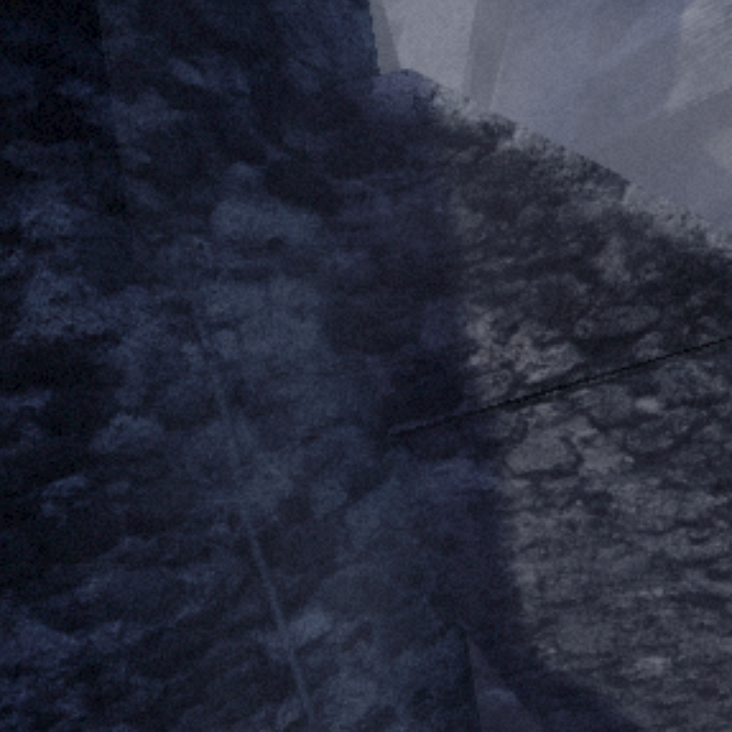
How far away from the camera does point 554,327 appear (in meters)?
3.04

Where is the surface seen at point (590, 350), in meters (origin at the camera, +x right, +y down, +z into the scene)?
(0.84, -0.04, 3.02)

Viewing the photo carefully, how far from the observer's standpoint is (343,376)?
3.13m

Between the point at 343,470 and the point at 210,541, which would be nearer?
the point at 210,541

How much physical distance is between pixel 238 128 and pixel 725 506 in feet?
7.33

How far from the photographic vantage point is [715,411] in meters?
2.93

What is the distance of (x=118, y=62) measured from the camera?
9.26 ft

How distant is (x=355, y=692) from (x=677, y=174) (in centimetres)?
1045

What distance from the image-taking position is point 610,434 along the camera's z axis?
3047 millimetres

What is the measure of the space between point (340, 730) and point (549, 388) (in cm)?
147

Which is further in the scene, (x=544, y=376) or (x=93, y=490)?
(x=544, y=376)

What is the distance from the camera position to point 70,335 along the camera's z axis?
2490 millimetres

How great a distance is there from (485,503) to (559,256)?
98 centimetres

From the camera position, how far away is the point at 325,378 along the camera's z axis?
307 cm

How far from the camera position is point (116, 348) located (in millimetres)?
2572

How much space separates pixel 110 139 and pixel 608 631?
2.50 m

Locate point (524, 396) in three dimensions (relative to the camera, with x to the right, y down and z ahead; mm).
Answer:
(607, 133, 3083)

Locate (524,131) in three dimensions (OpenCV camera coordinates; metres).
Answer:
(0.57, -0.80, 3.04)

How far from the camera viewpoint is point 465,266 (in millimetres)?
3107

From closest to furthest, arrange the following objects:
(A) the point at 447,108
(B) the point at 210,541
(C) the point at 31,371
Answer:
(C) the point at 31,371 < (B) the point at 210,541 < (A) the point at 447,108

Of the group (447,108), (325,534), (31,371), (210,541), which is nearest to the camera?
(31,371)

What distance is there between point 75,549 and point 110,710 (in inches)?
18.8
